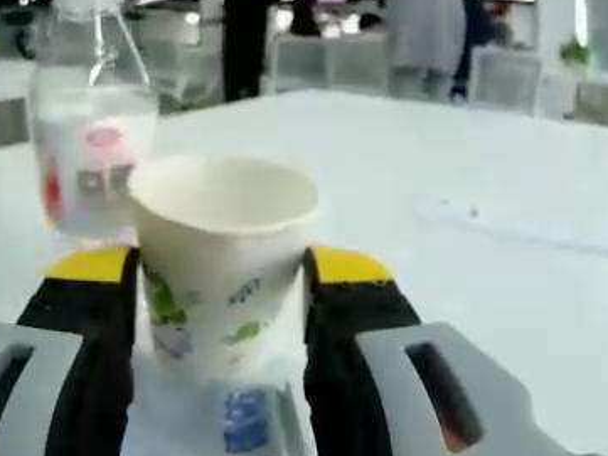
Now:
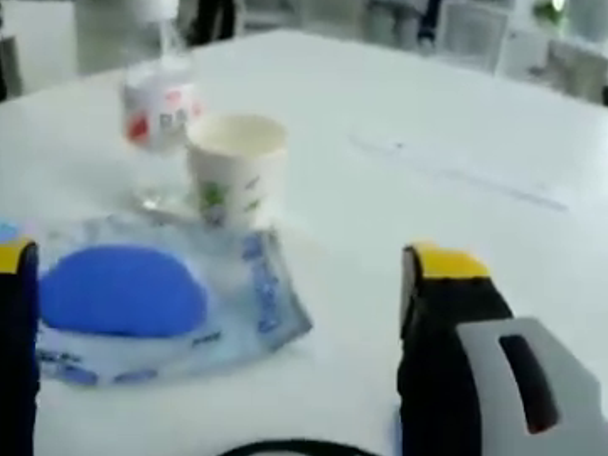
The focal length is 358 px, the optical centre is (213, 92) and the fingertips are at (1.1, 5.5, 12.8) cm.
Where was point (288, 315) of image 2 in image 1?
out of view
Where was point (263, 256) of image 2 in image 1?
[266, 445]
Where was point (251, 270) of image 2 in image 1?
out of view
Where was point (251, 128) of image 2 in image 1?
[252, 182]
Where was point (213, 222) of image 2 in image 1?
[169, 354]
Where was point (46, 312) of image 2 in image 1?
out of view
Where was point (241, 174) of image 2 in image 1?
[223, 270]
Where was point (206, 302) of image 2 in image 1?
out of view
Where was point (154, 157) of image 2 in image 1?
[78, 239]
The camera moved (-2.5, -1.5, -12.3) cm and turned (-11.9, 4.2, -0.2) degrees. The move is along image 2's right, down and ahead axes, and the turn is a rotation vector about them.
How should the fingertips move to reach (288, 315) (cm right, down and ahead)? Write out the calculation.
Same point in image 1: out of view, so can't triangulate
Depth ≈ 16.6 cm
Right of the camera ≈ 4.1 cm
Down from the camera ≈ 12.3 cm
From the fingertips = (right, down, depth) - fingertips = (4.1, 12.3, 16.6) - (1.1, 5.5, 12.8) = (3.0, 6.8, 3.8) cm
Between the fingers? no
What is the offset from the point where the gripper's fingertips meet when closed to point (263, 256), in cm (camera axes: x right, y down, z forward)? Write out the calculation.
Same point in image 1: (266, 445)
Lens distortion: too large to triangulate
Depth ≈ 22.0 cm
Right of the camera ≈ 3.3 cm
Down from the camera ≈ 11.0 cm
From the fingertips = (right, down, depth) - fingertips = (3.3, 11.0, 22.0) - (1.1, 5.5, 12.8) = (2.2, 5.5, 9.2) cm
Between the fingers? no
